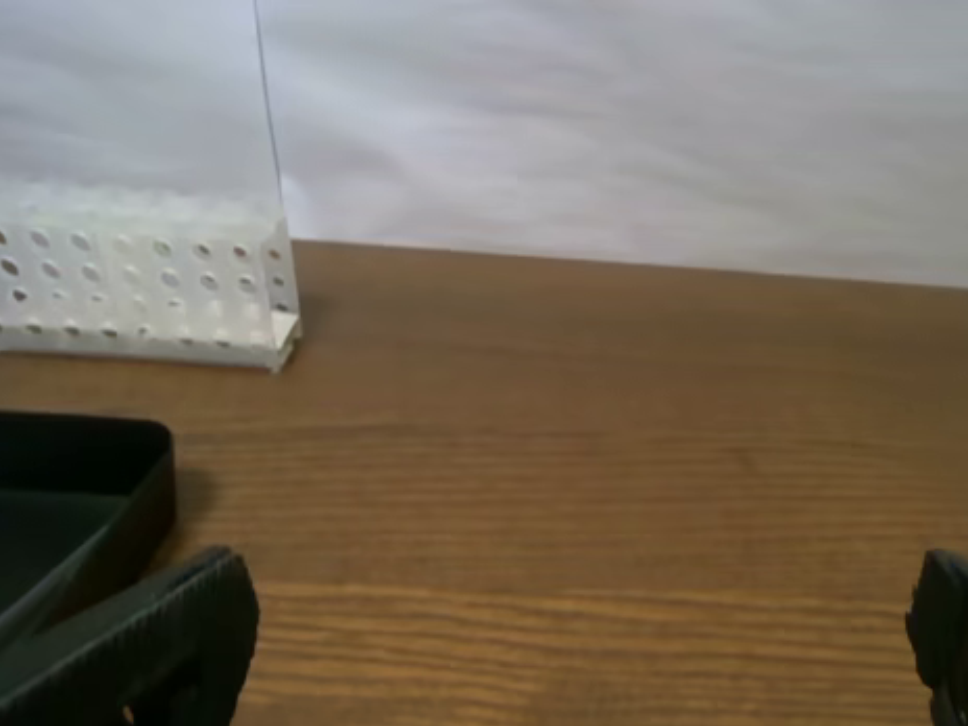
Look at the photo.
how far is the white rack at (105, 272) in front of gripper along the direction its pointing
30.5 cm in the pointing direction.
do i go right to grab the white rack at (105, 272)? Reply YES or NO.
NO
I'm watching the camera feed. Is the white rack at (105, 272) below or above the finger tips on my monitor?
In the camera image, the white rack at (105, 272) is above the finger tips.
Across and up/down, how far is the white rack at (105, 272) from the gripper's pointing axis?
It's 28.7 cm left and 5.9 cm down.
